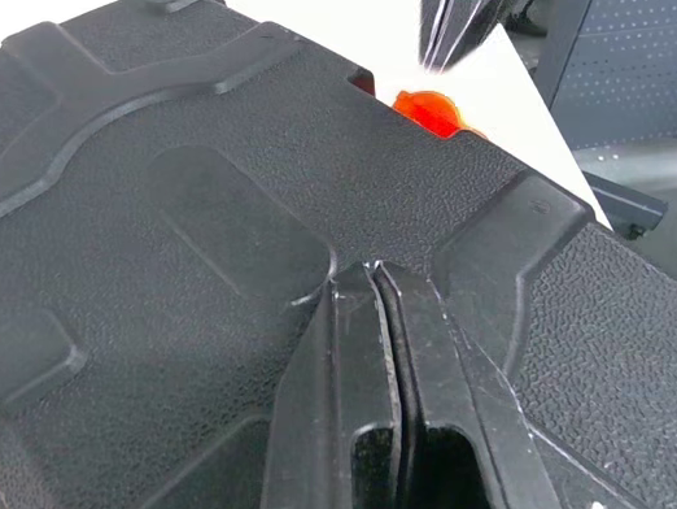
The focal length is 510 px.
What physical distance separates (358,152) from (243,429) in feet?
0.274

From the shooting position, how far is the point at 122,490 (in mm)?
93

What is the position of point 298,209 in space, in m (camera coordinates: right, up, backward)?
(-0.010, 0.012, -0.133)

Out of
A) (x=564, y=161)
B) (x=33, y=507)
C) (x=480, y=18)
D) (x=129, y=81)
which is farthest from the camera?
(x=564, y=161)

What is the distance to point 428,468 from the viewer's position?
0.063 metres

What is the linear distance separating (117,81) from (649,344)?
0.179 m

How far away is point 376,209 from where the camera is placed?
133 millimetres

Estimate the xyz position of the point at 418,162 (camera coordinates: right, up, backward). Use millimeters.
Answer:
(22, 26, -143)

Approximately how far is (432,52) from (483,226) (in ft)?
0.148

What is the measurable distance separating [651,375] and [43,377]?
126mm

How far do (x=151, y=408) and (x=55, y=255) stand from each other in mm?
51

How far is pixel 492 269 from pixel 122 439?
8.8 centimetres

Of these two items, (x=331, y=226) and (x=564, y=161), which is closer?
(x=331, y=226)

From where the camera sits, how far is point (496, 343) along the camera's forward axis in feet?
0.354

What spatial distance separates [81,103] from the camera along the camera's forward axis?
0.558 ft

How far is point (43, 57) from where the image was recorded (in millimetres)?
191

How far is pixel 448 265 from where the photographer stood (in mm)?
122

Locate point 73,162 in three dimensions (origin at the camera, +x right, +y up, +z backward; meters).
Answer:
(-0.078, 0.027, -0.149)

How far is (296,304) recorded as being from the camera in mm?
114

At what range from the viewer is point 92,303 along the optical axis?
4.58 inches

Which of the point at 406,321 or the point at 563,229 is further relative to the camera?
the point at 563,229

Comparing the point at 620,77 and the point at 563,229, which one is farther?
the point at 620,77

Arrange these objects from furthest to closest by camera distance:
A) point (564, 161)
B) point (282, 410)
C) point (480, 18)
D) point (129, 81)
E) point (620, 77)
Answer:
point (620, 77) → point (564, 161) → point (129, 81) → point (480, 18) → point (282, 410)
